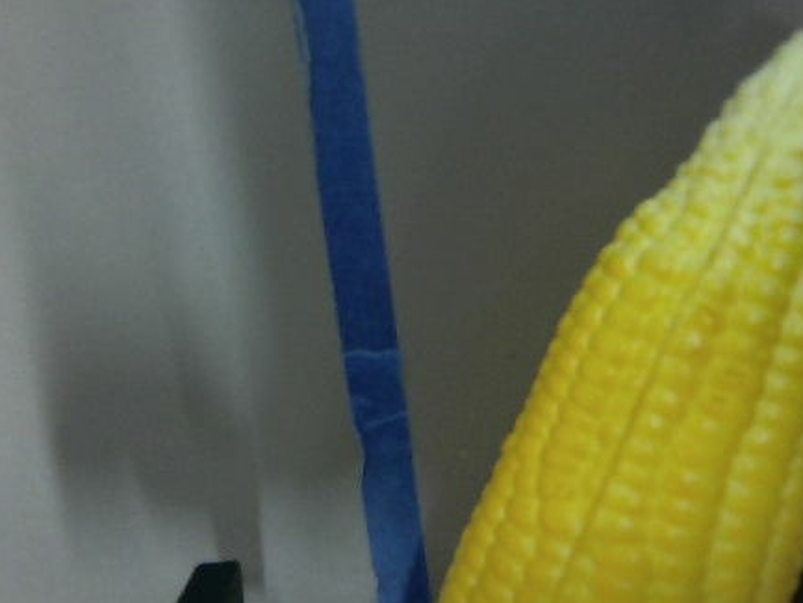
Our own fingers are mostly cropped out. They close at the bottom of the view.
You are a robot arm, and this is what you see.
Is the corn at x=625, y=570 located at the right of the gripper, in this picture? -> yes
